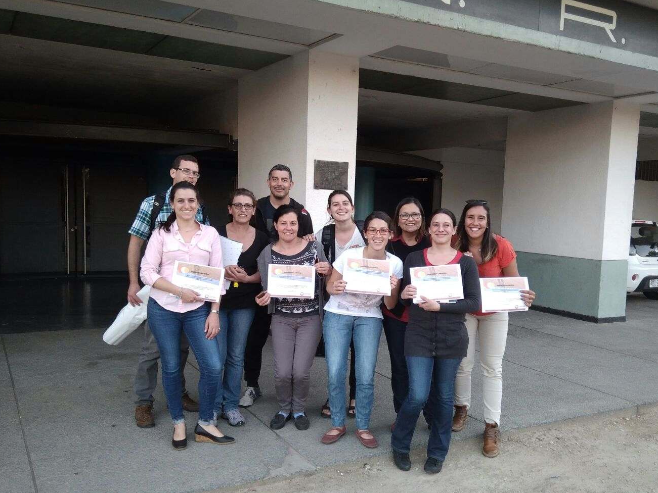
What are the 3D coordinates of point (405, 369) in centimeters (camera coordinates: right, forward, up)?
(56, 446, -90)

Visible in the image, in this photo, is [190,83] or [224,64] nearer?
[224,64]

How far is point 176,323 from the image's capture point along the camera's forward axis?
415cm

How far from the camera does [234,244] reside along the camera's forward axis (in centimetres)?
457

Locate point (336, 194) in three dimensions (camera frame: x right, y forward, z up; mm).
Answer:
(57, 4546, 379)

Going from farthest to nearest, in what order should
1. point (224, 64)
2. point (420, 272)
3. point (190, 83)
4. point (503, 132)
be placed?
point (503, 132)
point (190, 83)
point (224, 64)
point (420, 272)

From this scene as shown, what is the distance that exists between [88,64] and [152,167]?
11.0 ft

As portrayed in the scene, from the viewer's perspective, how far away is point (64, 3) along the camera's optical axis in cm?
570

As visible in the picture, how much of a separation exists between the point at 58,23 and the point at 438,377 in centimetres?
523

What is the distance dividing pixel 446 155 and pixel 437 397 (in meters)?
12.2

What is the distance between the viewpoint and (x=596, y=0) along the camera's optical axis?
6.57 metres

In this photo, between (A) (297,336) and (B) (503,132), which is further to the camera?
(B) (503,132)

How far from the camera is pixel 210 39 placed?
260 inches

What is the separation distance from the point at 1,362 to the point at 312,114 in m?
4.03

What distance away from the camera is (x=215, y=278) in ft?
13.4

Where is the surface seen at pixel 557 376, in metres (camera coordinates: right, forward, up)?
(2.41, 6.39, -1.38)

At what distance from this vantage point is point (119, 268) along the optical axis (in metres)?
13.6

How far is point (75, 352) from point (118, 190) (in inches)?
289

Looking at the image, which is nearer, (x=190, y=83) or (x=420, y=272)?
(x=420, y=272)

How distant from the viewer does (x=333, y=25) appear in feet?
18.7

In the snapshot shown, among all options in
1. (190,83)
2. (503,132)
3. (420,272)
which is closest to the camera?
(420,272)

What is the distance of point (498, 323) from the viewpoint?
14.5ft

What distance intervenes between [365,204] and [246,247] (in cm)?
881
